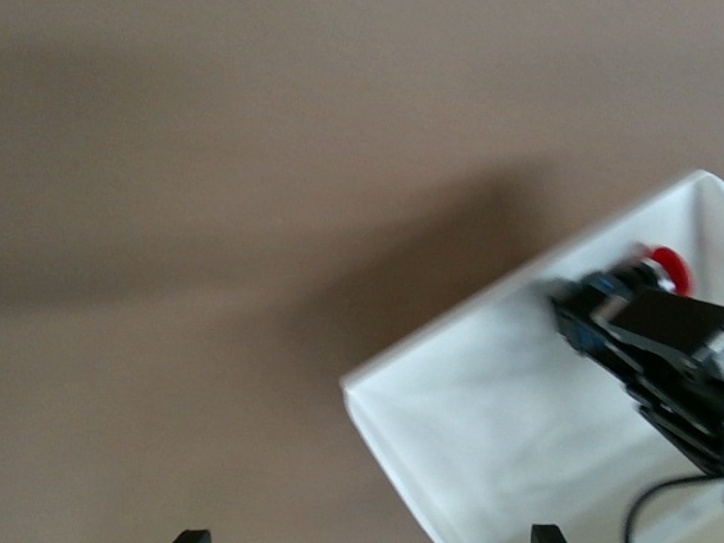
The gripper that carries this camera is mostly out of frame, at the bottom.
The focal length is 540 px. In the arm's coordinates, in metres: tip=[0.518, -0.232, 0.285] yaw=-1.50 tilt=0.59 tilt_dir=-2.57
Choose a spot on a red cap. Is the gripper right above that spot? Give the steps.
Red cap: at (666, 267)
Where the gripper would land: (268, 208)
Gap right in the picture: about 0.237 m
Gap up in the picture: about -0.023 m
Picture right, in the arm's axes = (cos(yaw), sin(yaw)) = (cos(-1.50), sin(-1.50)) = (0.071, -0.997)
Picture up, in the arm's axes = (-sin(yaw), cos(yaw)) = (0.997, 0.071)
Move = gap right * picture right + gap up * picture up = 0.237 * (0.071, -0.997) + (-0.023) * (0.997, 0.071) = (-0.006, -0.238) m
New position = tip + move = (0.518, -0.232) + (-0.006, -0.238) = (0.512, -0.470) m
Length of the move = sqrt((-0.006)^2 + (-0.238)^2) = 0.238 m
Lined up (within 0.02 m)? 0.238 >= 0.02, so no
